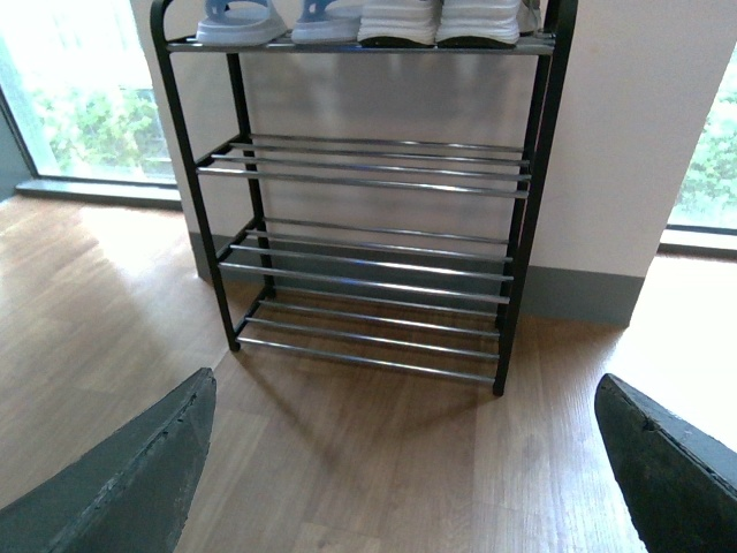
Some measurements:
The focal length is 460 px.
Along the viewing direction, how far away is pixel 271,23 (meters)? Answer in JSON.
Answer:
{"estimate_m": 0.627}
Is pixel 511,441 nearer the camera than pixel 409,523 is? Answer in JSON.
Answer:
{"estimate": false}
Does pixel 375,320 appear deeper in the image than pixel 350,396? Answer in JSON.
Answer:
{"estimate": true}
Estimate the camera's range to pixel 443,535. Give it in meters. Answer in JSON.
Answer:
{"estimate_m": 0.609}
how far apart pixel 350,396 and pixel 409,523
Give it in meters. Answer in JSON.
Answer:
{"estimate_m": 0.248}
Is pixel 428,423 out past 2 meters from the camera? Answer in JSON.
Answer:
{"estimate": false}
